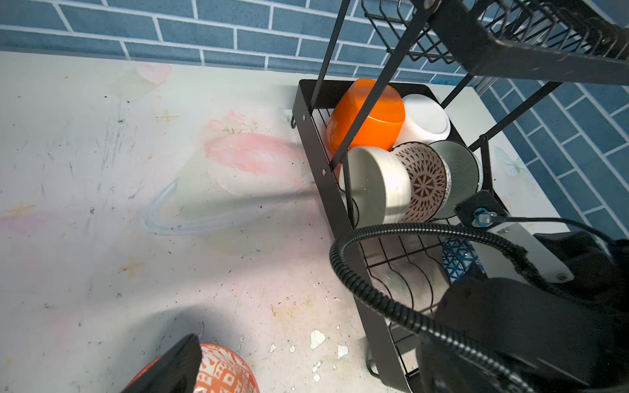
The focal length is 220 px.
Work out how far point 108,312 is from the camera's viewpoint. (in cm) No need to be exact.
23
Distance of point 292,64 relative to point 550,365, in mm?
534
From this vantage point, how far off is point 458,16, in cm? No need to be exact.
13
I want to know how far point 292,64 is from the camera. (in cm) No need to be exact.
47
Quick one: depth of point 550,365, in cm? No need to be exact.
10
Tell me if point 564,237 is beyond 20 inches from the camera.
No.
